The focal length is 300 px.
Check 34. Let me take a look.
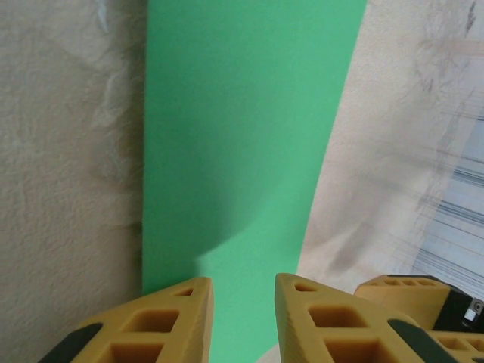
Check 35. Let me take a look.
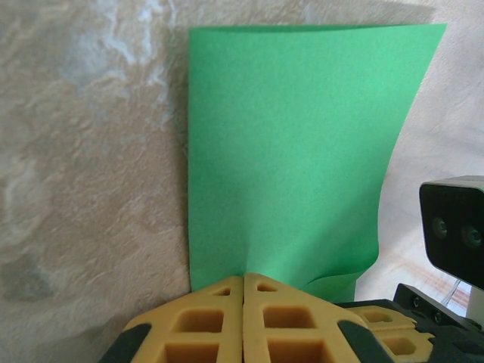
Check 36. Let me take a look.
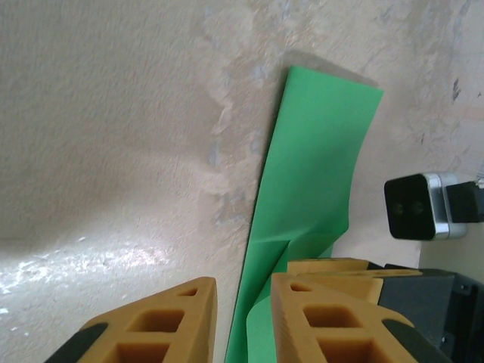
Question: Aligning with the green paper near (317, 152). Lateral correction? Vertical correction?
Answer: 0.045 meters to the right; 0.010 meters up.

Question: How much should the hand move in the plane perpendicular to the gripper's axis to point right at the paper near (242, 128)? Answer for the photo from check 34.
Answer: 0.000 meters to the right; 0.045 meters up.

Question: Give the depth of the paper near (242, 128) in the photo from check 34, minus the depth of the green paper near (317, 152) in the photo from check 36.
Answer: -0.079 meters.

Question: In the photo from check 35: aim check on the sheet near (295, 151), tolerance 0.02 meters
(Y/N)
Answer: N.

